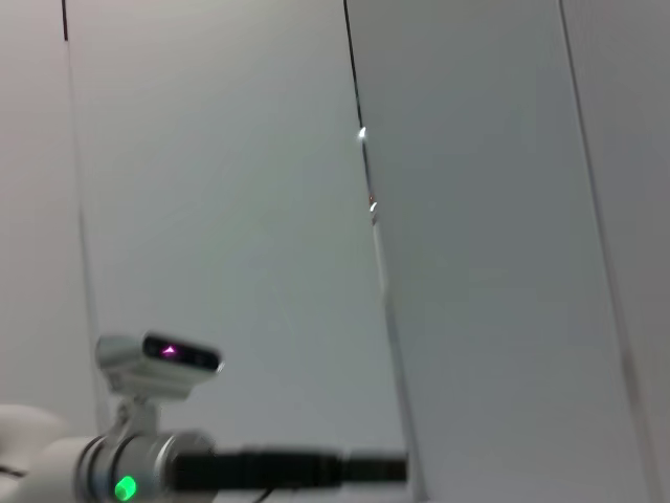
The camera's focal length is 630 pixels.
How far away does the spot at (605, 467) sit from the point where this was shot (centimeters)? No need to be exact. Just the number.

67

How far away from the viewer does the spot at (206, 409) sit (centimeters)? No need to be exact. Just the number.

84

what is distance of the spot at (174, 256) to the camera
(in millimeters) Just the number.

846

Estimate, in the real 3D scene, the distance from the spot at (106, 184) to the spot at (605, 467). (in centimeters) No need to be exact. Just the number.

67

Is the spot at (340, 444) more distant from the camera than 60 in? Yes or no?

no

